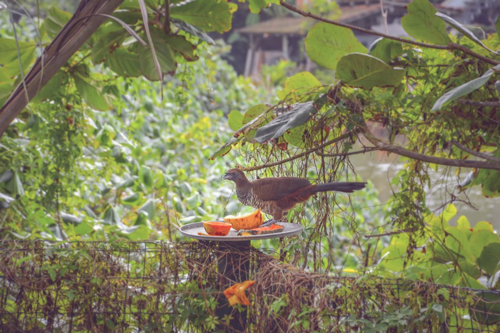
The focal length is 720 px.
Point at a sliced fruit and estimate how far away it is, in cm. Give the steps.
Position in the image: (261, 230)
Opposite edges: (238, 233), (284, 227)
Apparent size = sqrt((284 - 238)^2 + (233 - 227)^2) = 46 px
Real size ≈ 15.9 cm
Distance = focal length * real size / apparent size = 720 * 15.9 / 46 = 248.9 cm
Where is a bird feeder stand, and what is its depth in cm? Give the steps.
Position in the image: (234, 258)
Opposite edges: (222, 329), (237, 232)
Apparent size = sqrt((237 - 222)^2 + (329 - 232)^2) = 98 px
Real size ≈ 36.0 cm
Distance = focal length * real size / apparent size = 720 * 36.0 / 98 = 264.5 cm
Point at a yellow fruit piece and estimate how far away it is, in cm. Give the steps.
Position in the image: (245, 220)
Opposite edges: (224, 221), (263, 218)
Apparent size = sqrt((263 - 224)^2 + (221 - 218)^2) = 39 px
Real size ≈ 13.7 cm
Distance = focal length * real size / apparent size = 720 * 13.7 / 39 = 252.9 cm
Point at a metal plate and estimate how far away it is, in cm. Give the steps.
Position in the image: (234, 234)
Opposite edges: (181, 233), (301, 230)
Apparent size = sqrt((301 - 181)^2 + (233 - 230)^2) = 120 px
Real size ≈ 41.9 cm
Distance = focal length * real size / apparent size = 720 * 41.9 / 120 = 251.4 cm
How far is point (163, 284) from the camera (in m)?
2.82
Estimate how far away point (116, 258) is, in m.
2.98
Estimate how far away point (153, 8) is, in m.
3.20
